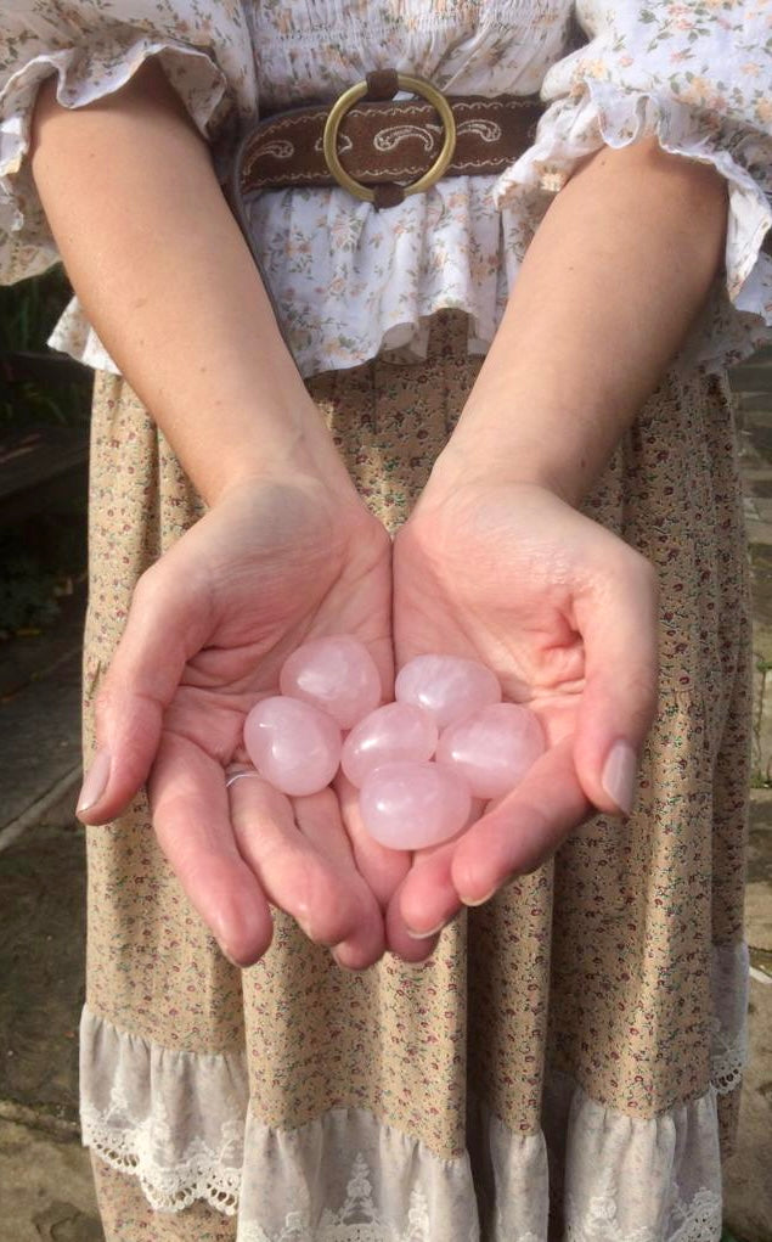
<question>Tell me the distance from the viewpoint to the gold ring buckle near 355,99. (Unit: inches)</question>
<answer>Around 34 in.</answer>
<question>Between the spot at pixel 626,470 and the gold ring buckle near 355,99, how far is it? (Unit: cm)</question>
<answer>Around 23 cm.</answer>
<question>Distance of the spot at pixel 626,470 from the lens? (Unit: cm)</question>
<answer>Around 91 cm.</answer>
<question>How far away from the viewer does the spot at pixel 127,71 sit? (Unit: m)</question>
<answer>Around 0.84 m.</answer>
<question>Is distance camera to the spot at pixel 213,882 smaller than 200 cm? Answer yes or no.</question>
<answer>Yes.</answer>
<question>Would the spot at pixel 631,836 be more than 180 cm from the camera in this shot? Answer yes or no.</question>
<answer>No.</answer>
